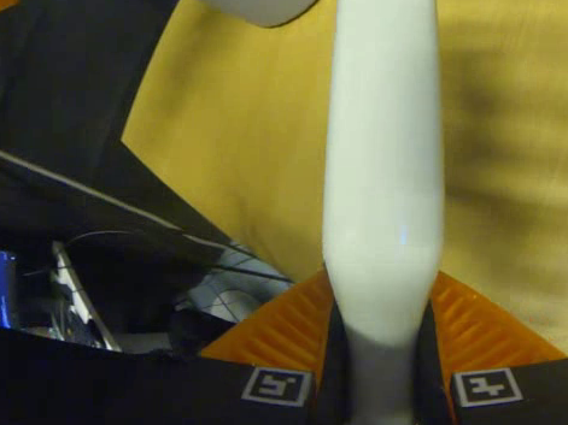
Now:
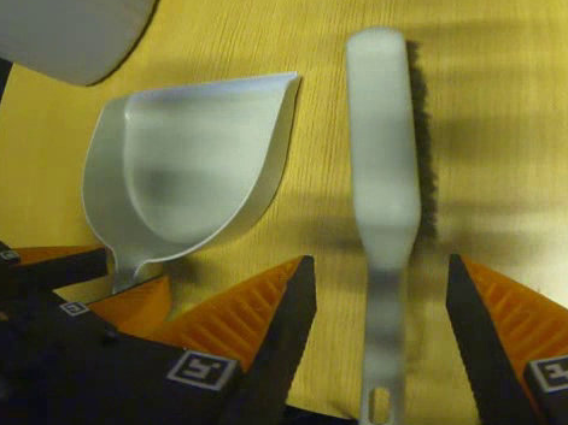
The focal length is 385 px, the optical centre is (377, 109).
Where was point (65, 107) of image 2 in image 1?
[239, 44]
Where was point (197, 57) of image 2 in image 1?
hidden
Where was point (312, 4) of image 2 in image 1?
out of view
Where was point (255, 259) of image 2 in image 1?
hidden
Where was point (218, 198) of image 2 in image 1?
hidden
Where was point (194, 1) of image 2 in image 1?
out of view
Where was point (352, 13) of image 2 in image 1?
[516, 7]
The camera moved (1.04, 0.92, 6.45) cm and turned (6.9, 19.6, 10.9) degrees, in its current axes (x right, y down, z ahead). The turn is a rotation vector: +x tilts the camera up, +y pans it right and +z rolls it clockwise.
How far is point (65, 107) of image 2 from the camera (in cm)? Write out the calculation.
In image 1: (239, 44)
Lens distortion: too large to triangulate
Depth ≈ 36.9 cm
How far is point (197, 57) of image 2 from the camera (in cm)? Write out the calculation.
In image 1: hidden, so can't triangulate
Depth ≈ 32.2 cm
